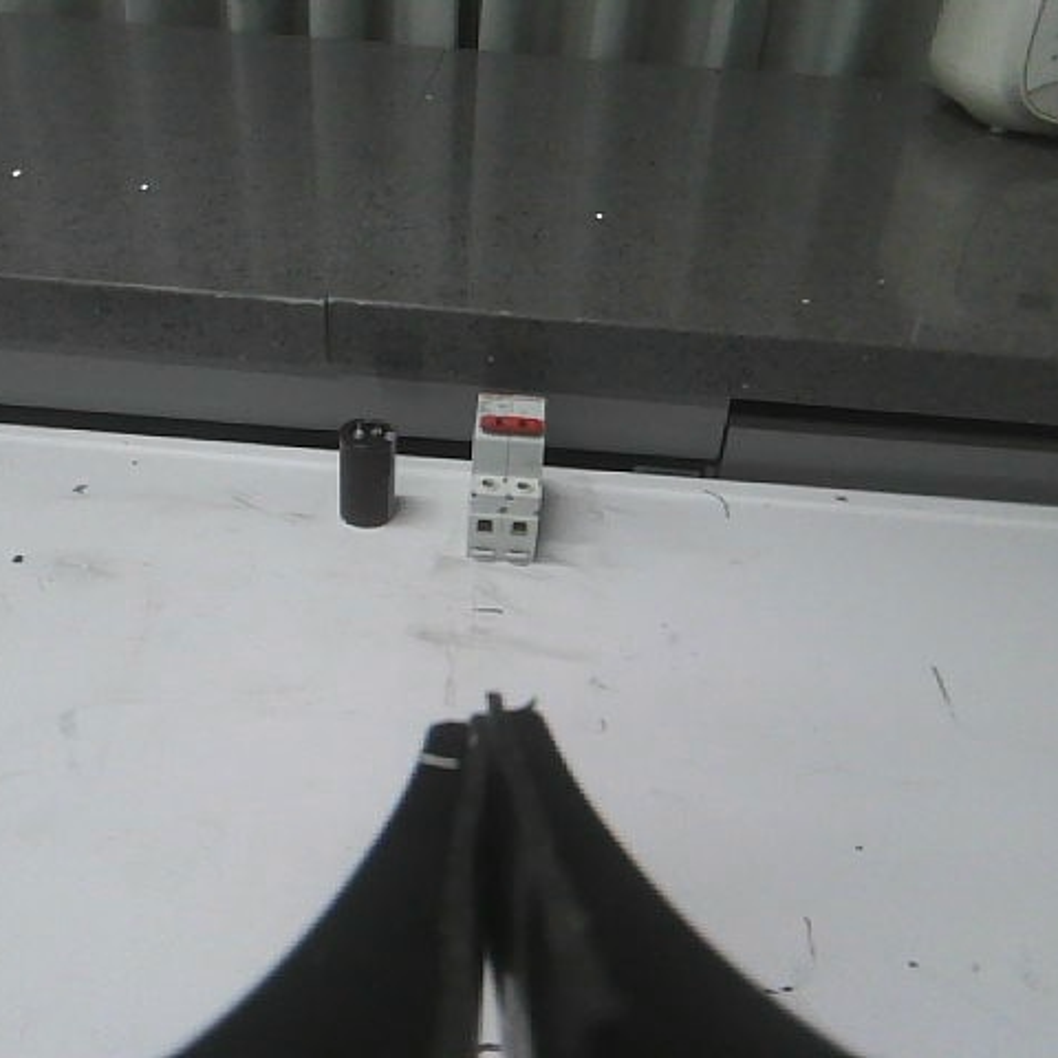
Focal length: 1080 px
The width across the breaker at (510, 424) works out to 3.4cm.
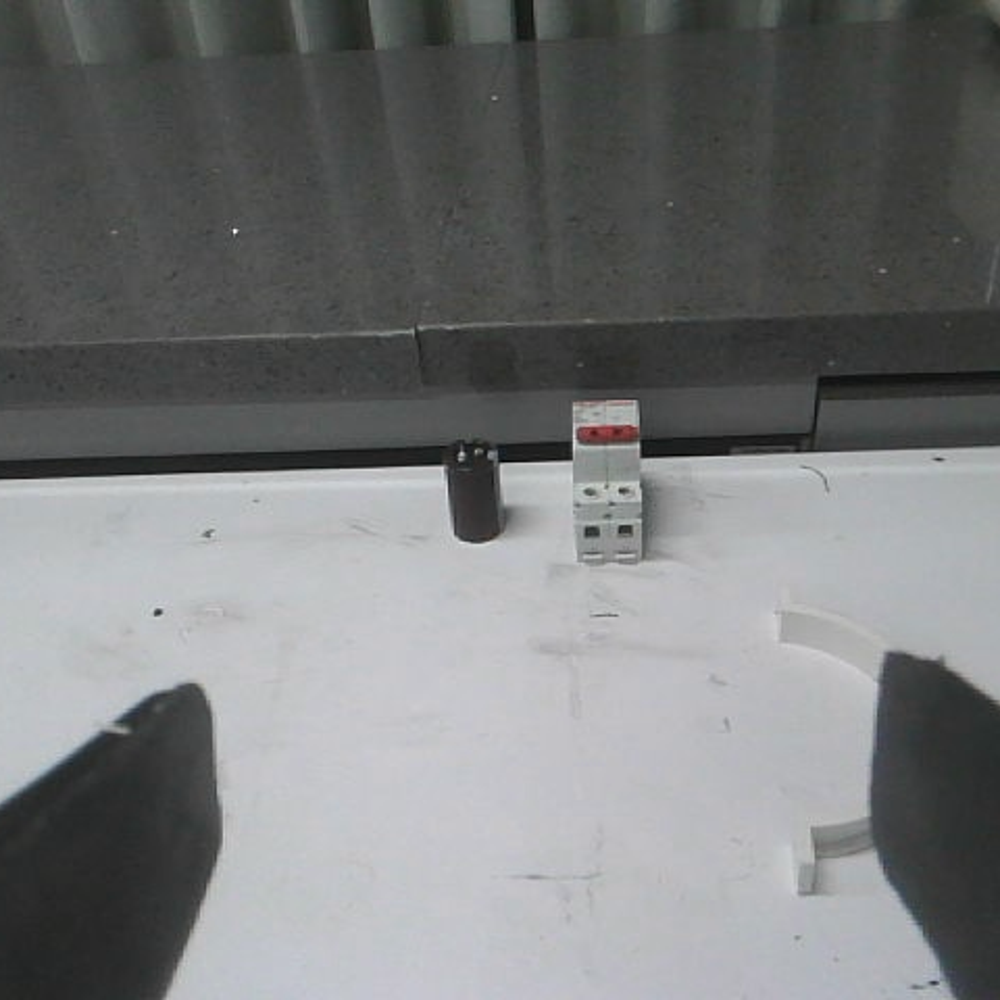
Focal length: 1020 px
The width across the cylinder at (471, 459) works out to 2.7cm.
